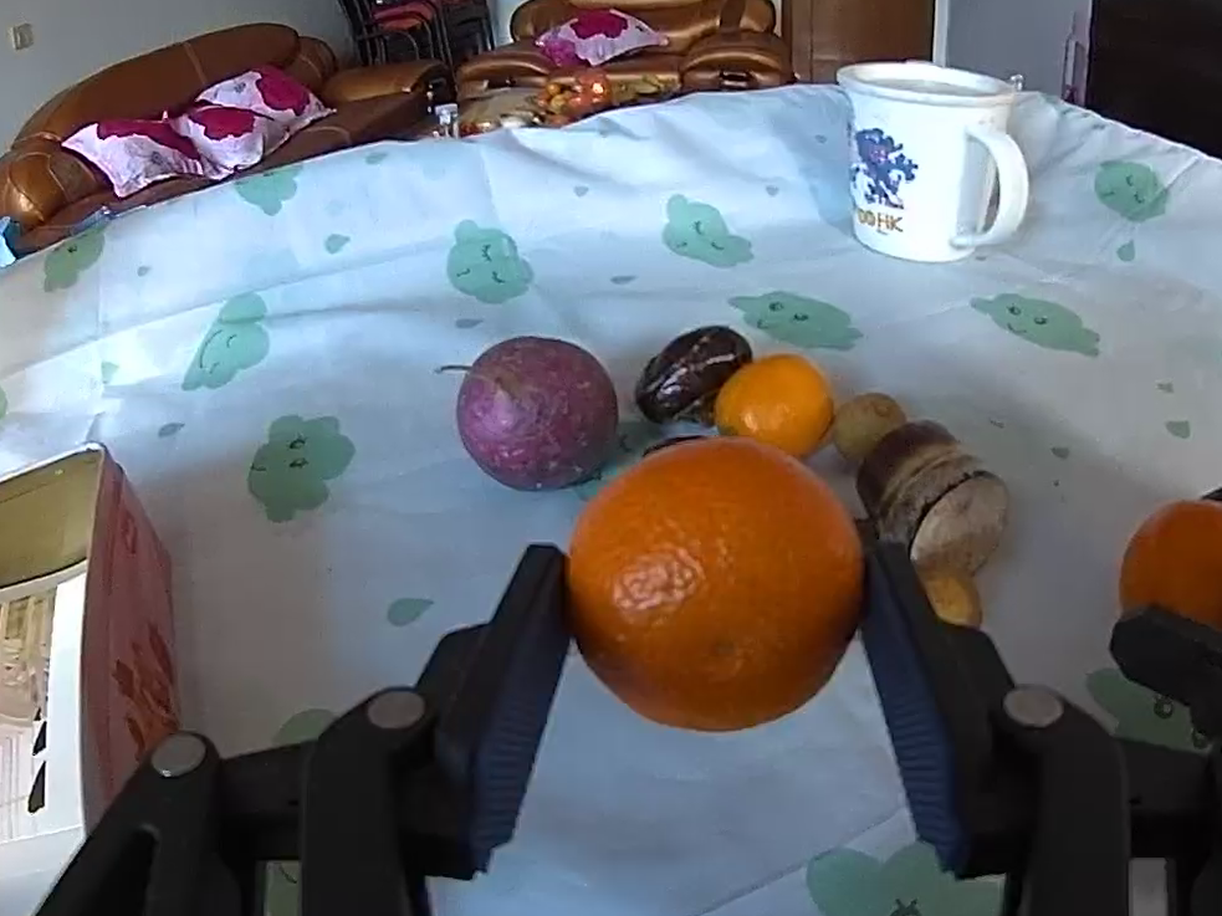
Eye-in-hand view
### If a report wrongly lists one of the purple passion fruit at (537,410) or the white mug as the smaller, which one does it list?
The white mug

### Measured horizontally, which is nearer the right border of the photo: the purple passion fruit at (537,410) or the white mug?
The white mug

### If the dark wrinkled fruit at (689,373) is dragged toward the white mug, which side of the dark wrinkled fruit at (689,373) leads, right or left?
Right

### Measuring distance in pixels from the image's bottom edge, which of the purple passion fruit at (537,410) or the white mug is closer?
The purple passion fruit

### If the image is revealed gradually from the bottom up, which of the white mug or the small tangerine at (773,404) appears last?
The white mug

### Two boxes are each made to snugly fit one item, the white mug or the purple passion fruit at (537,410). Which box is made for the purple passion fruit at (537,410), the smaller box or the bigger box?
The smaller box

